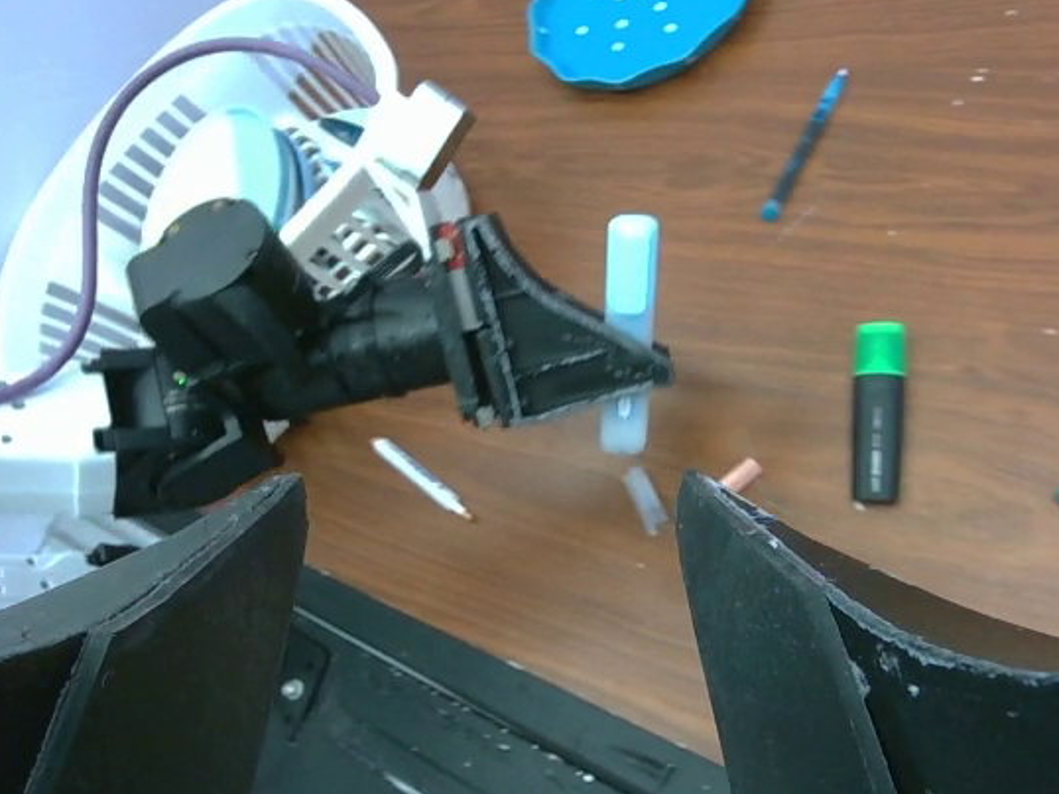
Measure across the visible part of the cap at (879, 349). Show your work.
True size ≈ 3.1 cm
Endpoints: (879, 322), (879, 373)
Apparent size = 373 - 322 = 51 px
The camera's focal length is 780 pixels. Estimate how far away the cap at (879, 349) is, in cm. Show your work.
Depth = focal length * true size / apparent size = 780 * 3.1 / 51 = 47.4 cm
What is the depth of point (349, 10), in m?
0.559
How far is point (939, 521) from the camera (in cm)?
41.4
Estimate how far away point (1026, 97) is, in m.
0.469
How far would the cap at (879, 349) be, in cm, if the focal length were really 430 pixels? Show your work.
Depth = focal length * true size / apparent size = 430 * 3.1 / 51 = 26.1 cm
